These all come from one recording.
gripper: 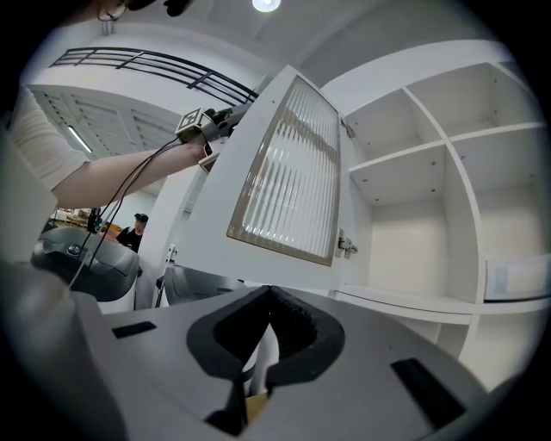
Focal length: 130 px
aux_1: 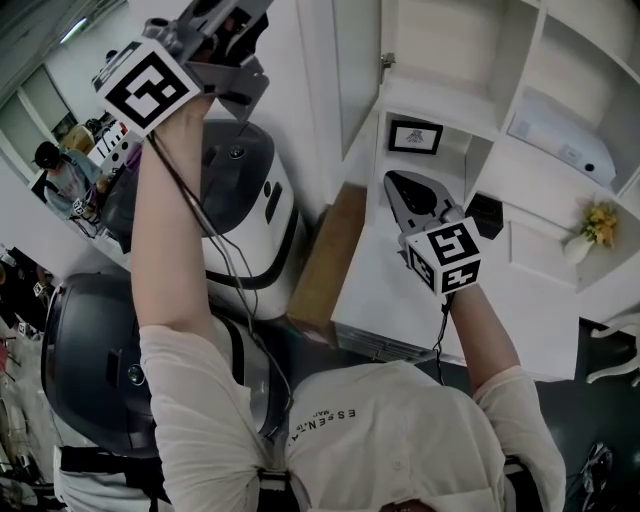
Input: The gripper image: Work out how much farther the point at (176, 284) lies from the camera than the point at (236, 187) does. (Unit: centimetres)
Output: Close to 31.3 cm.
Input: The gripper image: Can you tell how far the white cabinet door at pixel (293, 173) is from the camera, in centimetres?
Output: 21.7 cm.
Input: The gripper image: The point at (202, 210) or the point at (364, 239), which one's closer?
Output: Going with the point at (202, 210).
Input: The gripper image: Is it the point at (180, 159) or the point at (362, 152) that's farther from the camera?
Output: Probably the point at (362, 152).
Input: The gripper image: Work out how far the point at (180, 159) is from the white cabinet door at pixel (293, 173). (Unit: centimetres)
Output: About 22.8 cm.
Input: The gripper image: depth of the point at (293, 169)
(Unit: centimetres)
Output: 21.8 cm, roughly.
